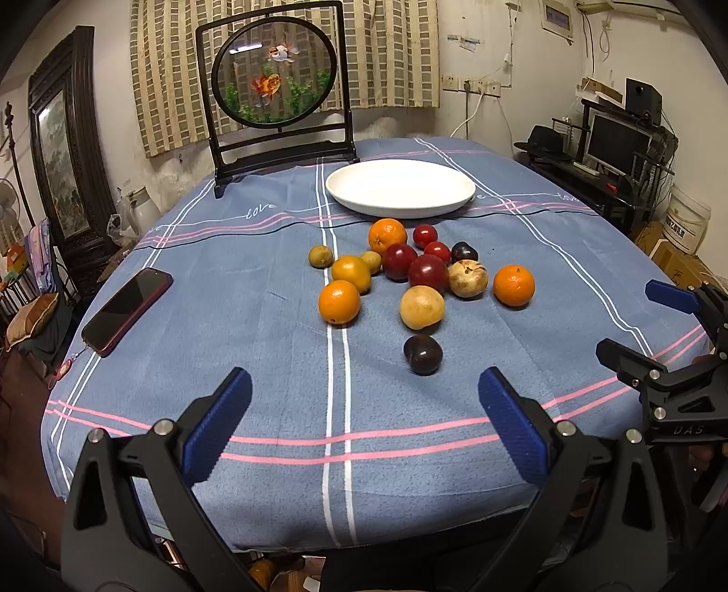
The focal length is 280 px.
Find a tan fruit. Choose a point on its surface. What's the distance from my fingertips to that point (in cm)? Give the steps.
Where the fingertips would meet: at (363, 361), depth ≈ 13.1 cm
Tan fruit: at (422, 307), depth ≈ 22.4 cm
Ahead = object depth − fingertip depth = 22.4 − 13.1 = 9.3 cm
Right of the fingertips ≈ 4.7 cm
Down from the fingertips ≈ -1.9 cm
Straight-line distance = √(ahead² + right² + down²) = √(9.3² + 4.7² + (-1.9)²) = 10.6 cm
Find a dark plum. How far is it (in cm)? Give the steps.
Position in the image: (422, 354)
Opposite edges: (415, 335), (432, 374)
Span in pixels = √((432 − 415)² + (374 − 335)²) = 43 px
Actual span ≈ 3.3 cm
Distance from the camera = focal length × actual span / span in pixels = 280 × 3.3 / 43 = 21.5 cm
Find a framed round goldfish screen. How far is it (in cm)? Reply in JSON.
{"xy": [277, 86], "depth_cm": 50.8}
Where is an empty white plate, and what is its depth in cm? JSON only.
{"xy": [401, 188], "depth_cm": 48.6}
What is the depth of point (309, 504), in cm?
12.7
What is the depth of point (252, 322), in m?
0.26
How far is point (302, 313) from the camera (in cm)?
26.3
